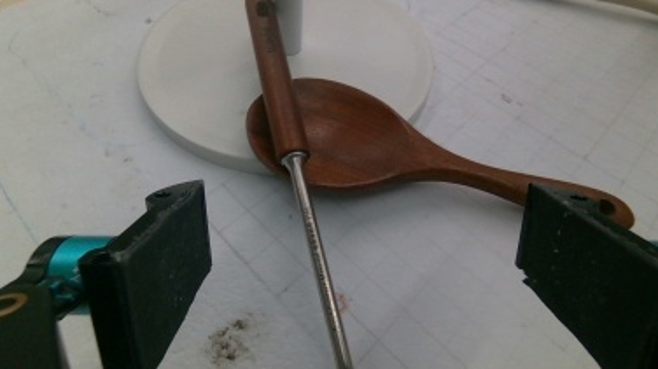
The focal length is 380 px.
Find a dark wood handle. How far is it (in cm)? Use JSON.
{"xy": [282, 109], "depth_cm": 19.7}
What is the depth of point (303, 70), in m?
0.262
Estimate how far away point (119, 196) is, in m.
0.214
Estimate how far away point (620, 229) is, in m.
0.073
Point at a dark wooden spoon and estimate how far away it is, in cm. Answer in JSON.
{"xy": [370, 153], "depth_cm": 21.0}
